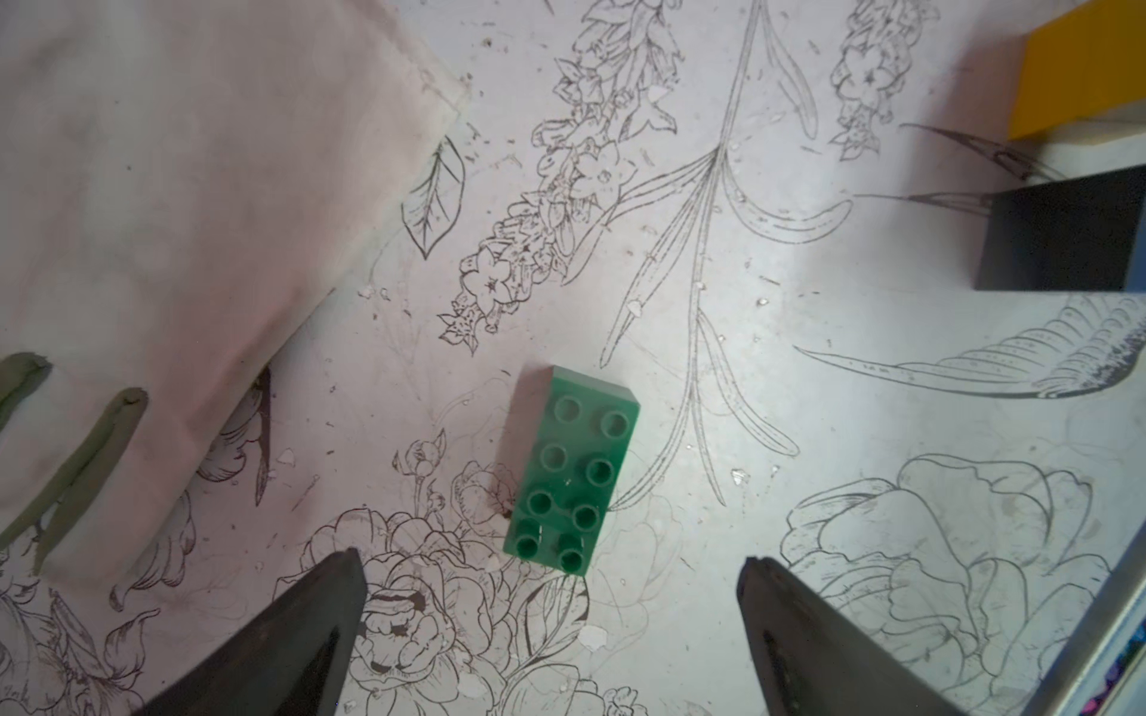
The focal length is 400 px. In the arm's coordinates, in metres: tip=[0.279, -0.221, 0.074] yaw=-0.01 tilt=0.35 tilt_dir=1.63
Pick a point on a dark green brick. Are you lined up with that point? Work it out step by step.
Dark green brick: at (573, 472)
Where the gripper would land: (558, 492)
Offset right in the picture ~ 0.005 m
Offset up in the picture ~ 0.007 m
Picture right, in the arm's axes = (cos(yaw), sin(yaw)) = (cos(-0.01), sin(-0.01)) = (1.000, -0.010)
Picture up, in the arm's axes = (-sin(yaw), cos(yaw)) = (0.010, 1.000)
Move = offset right * picture right + offset up * picture up = 0.005 * (1.000, -0.010) + 0.007 * (0.010, 1.000) = (0.005, 0.007) m
Goal = tip + move = (0.279, -0.221) + (0.005, 0.007) = (0.284, -0.214) m
Distance to move = sqrt(0.005**2 + 0.007**2) = 0.009 m
Lined up (within 0.02 m)? 0.009 < 0.02, so yes
